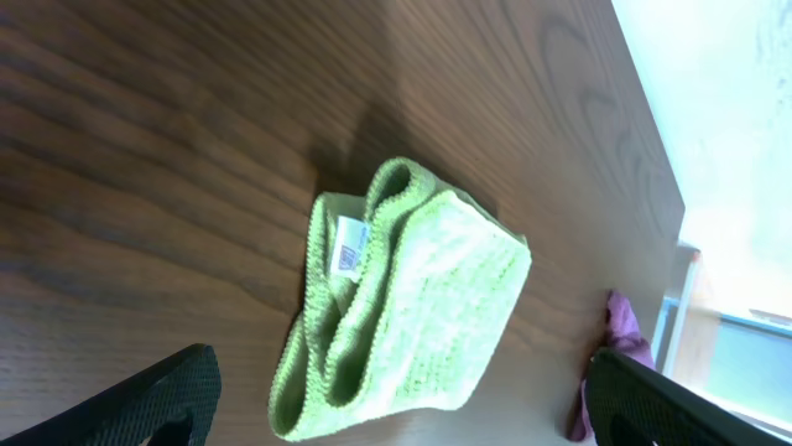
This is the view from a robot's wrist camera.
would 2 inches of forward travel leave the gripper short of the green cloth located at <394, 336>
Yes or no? yes
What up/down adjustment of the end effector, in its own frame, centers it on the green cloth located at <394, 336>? down 2.1 inches
